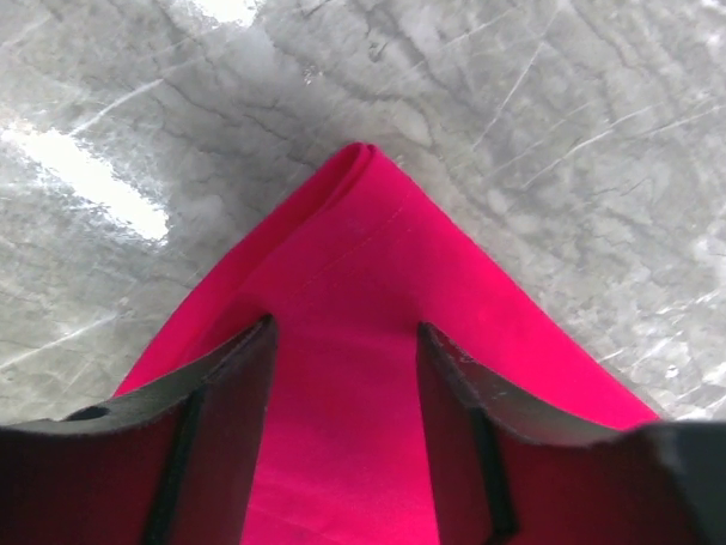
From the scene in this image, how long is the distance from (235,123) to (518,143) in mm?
87

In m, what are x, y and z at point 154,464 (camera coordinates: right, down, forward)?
(-0.029, 0.027, 0.064)

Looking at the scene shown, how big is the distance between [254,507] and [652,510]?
17.5 centimetres

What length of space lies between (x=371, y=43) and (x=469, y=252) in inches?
2.75

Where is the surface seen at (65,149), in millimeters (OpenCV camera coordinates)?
(-78, -32, 121)

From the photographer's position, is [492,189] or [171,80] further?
[492,189]

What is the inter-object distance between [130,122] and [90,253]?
0.129 ft

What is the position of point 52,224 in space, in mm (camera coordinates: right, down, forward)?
(-86, -13, 128)

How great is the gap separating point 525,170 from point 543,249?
0.100 feet

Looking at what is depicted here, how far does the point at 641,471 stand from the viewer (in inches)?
1.30

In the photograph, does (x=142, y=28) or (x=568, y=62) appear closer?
(x=142, y=28)

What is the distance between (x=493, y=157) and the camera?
0.148m

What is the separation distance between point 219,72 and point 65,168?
0.048m

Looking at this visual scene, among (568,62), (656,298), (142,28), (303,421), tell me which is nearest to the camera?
(142,28)

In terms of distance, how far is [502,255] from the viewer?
163 mm

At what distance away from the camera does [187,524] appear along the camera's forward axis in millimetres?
76

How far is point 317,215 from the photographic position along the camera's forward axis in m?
0.140

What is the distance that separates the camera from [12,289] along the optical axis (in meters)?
0.132

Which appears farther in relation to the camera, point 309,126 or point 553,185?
point 553,185

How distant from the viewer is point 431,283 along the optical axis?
0.509 ft

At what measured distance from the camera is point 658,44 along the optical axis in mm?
146

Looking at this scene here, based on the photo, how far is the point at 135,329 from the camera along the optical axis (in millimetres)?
144

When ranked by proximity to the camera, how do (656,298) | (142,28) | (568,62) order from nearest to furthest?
(142,28) → (568,62) → (656,298)
